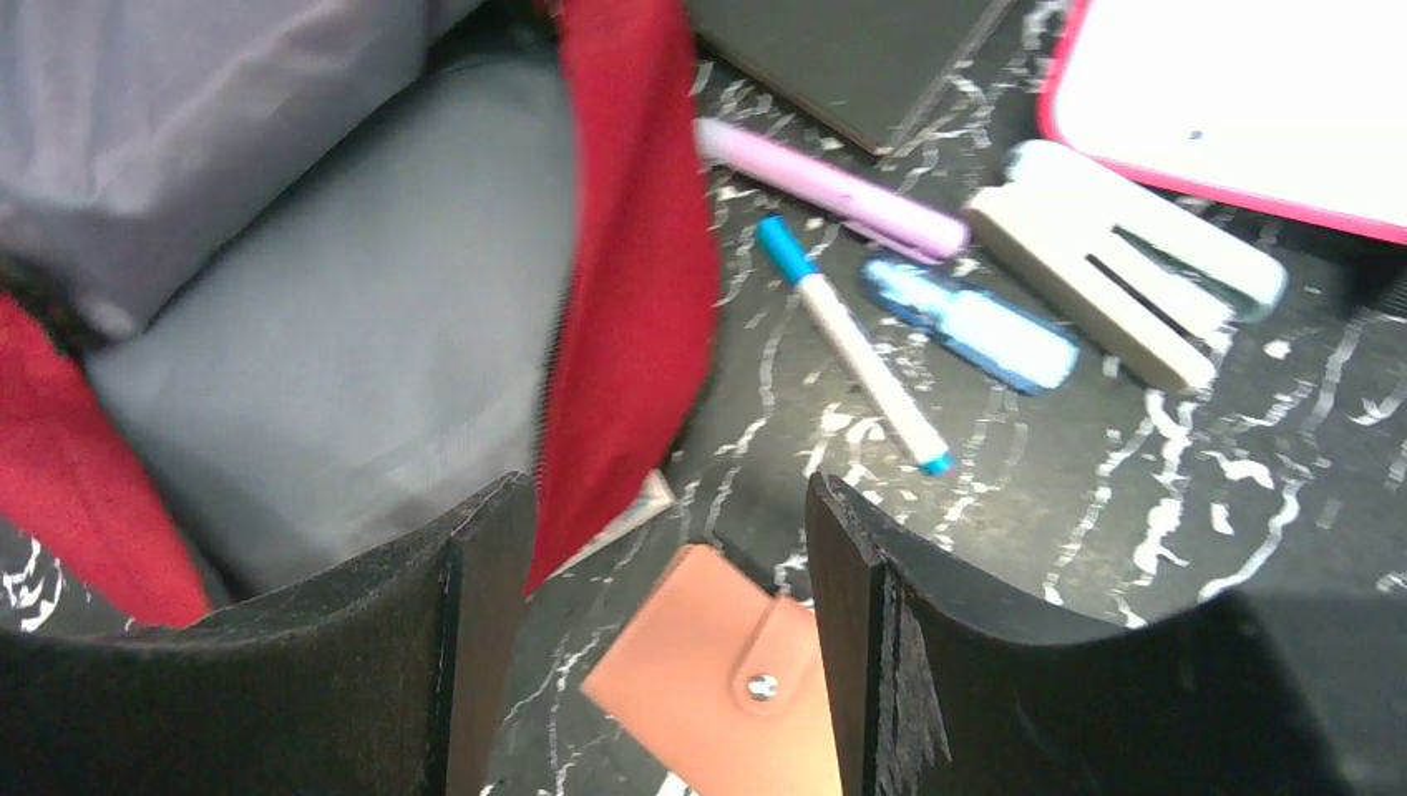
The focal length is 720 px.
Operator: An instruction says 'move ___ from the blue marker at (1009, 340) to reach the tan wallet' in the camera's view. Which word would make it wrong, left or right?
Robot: right
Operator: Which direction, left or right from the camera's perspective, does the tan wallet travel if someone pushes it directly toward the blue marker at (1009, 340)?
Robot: right
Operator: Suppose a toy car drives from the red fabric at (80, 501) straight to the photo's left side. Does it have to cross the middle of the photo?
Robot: no
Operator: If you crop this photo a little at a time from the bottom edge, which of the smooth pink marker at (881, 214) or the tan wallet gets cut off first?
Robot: the tan wallet
